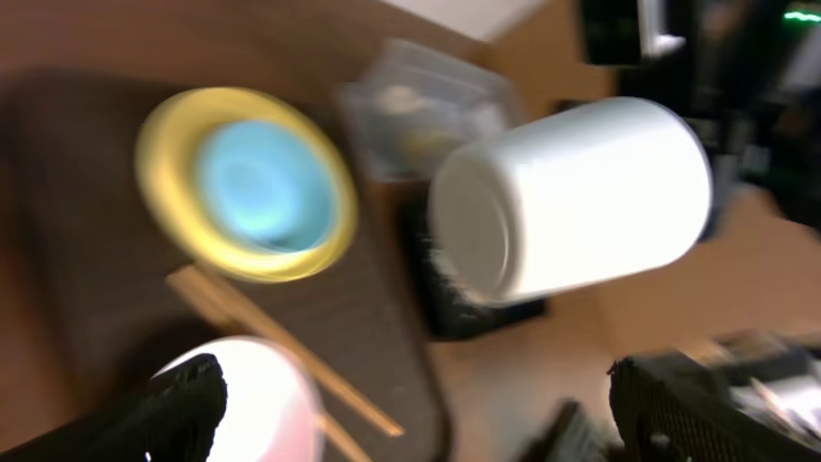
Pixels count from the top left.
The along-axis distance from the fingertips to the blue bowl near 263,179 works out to 28.3 centimeters.
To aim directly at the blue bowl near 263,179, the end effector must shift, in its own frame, down.
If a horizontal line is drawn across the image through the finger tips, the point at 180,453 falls below it.
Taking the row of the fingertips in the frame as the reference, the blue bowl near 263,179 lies above it.
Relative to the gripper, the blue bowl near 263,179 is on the left.
